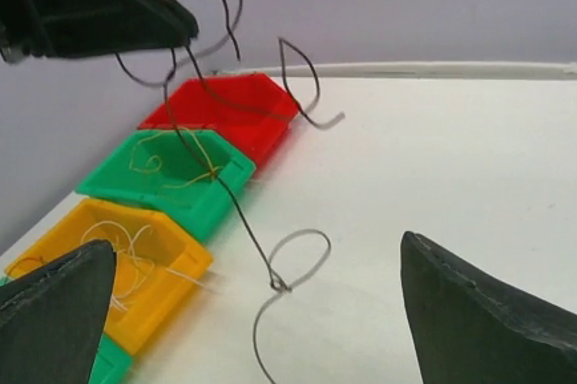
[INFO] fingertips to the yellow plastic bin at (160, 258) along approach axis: 0.21 meters
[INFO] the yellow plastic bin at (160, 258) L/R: left
